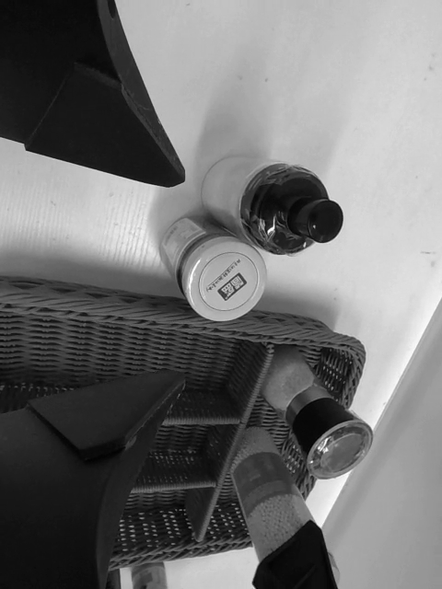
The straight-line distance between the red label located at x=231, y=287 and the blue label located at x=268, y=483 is 19.7 cm.
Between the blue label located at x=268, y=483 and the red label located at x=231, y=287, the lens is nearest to the red label.
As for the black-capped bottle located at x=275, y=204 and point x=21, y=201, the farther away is point x=21, y=201.
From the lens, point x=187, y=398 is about 36.3 cm away.
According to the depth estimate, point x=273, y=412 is 43.7 cm from the camera.
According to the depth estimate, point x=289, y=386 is 34.4 cm from the camera.
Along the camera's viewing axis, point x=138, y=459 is 9.2 cm out.
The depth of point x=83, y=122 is 9.6 cm.
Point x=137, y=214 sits 30.9 cm from the camera.
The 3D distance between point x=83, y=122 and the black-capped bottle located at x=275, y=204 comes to 14.6 cm.
